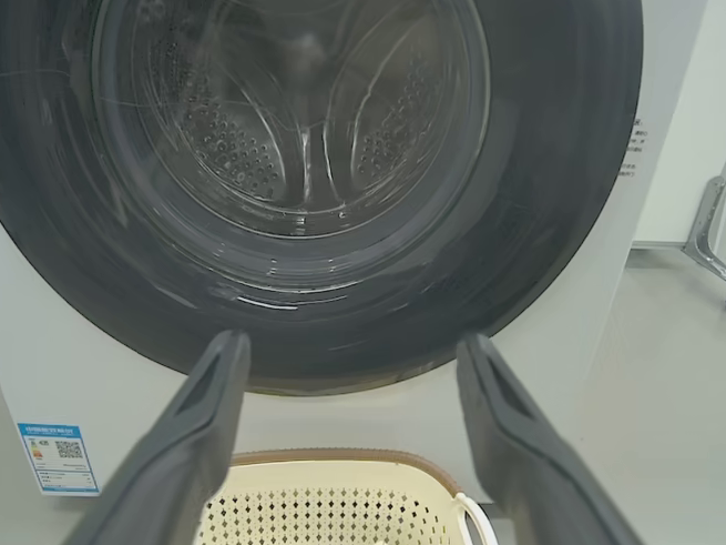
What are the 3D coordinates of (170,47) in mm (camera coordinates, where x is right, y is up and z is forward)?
(-148, 172, 410)

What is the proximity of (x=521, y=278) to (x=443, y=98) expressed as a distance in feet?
0.503

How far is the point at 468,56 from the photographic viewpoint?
395mm

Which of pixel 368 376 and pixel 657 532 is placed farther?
pixel 657 532

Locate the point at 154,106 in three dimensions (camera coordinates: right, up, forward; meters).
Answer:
(-0.166, 0.133, 0.429)

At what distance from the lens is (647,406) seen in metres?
0.850

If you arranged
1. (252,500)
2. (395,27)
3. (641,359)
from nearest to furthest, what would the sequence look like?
(395,27) → (252,500) → (641,359)

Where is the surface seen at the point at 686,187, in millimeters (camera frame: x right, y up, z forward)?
(693, 183, 1180)

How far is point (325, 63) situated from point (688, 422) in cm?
75.7

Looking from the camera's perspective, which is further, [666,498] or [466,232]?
[666,498]

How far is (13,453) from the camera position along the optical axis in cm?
68.5

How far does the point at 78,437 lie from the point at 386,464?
31.9cm

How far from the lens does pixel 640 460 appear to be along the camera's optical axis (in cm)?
75.0

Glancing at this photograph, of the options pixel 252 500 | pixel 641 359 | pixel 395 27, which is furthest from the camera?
pixel 641 359

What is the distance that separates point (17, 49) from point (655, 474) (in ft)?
2.746

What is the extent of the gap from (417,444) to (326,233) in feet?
0.811

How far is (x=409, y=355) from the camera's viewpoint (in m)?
0.469

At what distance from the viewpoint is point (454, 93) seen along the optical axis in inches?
16.48

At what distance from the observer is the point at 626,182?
44.5 centimetres

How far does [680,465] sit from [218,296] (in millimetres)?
665

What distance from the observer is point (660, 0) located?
37.8cm

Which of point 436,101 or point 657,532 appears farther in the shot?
point 657,532

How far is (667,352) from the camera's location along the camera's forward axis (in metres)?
0.986
